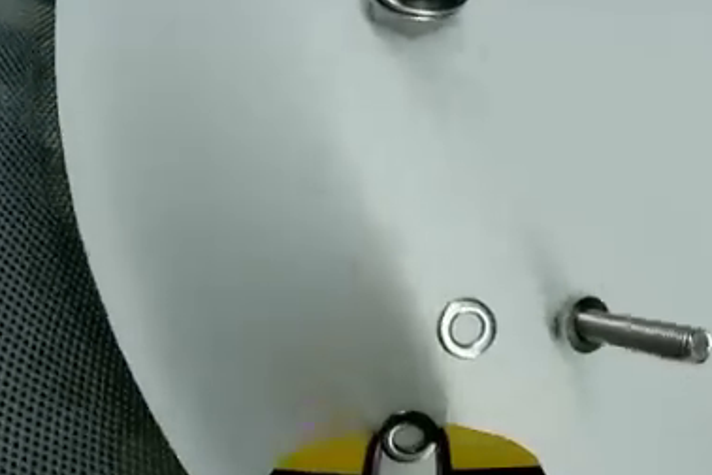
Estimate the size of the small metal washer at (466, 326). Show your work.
Real size ≈ 2.0 cm
Endpoints: (444, 348), (487, 306)
Apparent size = √((487 − 444)² + (348 − 306)²) = 60 px
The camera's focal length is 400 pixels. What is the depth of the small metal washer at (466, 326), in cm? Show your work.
Distance = focal length × real size / apparent size = 400 × 2.0 / 60 = 13.3 cm
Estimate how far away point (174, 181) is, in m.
0.121
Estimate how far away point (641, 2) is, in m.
0.144
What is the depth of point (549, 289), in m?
0.130
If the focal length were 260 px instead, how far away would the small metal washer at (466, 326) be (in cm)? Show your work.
Distance = focal length × real size / apparent size = 260 × 2.0 / 60 = 8.7 cm
